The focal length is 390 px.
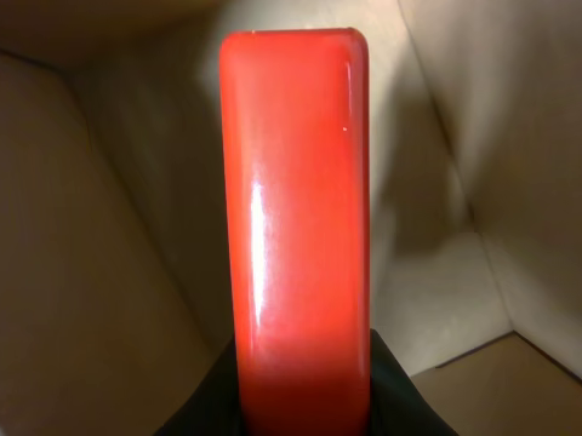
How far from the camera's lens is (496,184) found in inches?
5.57

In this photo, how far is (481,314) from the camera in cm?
18.1

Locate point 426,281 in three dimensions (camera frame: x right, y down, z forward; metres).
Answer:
(0.062, 0.029, 0.176)

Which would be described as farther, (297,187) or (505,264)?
(505,264)

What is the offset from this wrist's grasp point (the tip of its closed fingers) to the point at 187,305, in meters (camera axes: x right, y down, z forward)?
(-0.049, 0.003, 0.075)

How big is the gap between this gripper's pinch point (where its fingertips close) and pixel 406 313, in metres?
0.096

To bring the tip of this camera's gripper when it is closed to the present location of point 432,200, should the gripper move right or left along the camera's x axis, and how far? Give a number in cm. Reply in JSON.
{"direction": "right", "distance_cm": 5.6}

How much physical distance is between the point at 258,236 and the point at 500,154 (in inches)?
4.28

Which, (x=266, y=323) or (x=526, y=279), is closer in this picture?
(x=266, y=323)

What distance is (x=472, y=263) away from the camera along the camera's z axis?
17.6 centimetres

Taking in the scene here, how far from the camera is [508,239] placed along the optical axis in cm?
15.1

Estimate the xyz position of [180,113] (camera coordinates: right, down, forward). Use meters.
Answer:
(-0.043, -0.041, 0.156)

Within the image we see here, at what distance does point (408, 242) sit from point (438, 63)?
0.245 ft

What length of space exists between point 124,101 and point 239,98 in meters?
0.116

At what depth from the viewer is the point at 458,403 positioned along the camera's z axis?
162 mm

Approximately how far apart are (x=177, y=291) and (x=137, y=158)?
0.186 feet

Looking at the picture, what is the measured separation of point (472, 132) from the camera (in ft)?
0.470

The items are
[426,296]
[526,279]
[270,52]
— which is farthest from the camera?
[426,296]

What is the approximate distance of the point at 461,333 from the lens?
182mm

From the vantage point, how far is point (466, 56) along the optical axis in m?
0.126

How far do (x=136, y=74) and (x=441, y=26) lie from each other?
0.113 meters

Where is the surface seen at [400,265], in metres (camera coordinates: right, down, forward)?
(0.049, 0.021, 0.174)

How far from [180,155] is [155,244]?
38 millimetres

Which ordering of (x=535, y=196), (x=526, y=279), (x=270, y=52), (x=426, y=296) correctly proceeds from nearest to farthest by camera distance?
(x=270, y=52)
(x=535, y=196)
(x=526, y=279)
(x=426, y=296)

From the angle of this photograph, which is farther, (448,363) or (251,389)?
(448,363)

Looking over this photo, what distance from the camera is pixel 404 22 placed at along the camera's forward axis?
0.153 meters

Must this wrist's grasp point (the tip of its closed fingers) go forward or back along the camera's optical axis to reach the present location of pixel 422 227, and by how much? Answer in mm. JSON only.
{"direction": "forward", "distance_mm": 76}
